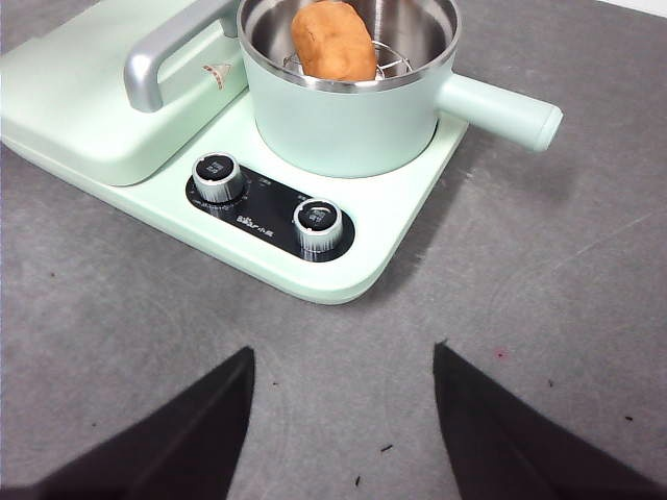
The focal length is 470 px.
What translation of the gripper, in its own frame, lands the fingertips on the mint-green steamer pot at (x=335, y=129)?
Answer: left 0.005 metres, then up 0.032 metres, then forward 0.225 metres
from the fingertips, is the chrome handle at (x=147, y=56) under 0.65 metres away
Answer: yep
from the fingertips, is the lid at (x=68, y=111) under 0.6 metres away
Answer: yep
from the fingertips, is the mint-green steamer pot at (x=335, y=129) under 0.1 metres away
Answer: nope
